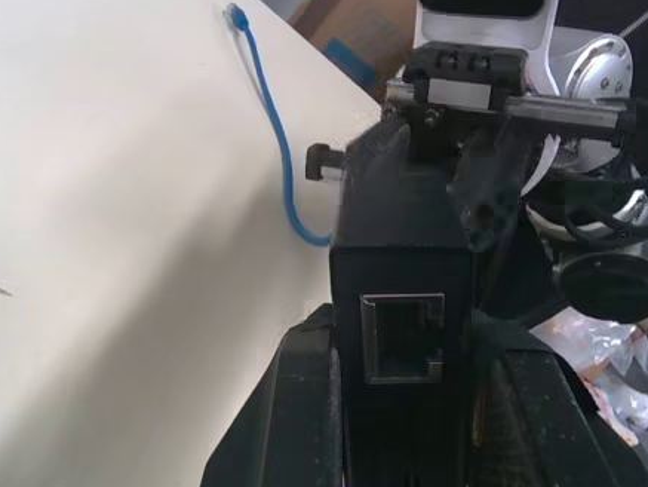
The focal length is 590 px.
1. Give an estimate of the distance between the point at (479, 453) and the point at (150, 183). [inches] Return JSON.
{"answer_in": 10.6}
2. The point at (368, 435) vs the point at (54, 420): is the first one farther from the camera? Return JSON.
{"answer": false}
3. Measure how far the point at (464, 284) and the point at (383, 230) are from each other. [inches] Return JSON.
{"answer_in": 0.6}
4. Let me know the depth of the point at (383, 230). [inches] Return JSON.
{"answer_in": 3.4}
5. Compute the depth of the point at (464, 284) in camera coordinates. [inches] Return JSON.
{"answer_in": 3.2}
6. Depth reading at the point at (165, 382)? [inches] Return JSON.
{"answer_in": 9.6}
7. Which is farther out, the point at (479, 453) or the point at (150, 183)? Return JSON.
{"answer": "point at (150, 183)"}
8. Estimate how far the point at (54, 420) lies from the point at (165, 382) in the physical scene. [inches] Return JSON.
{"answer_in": 2.0}
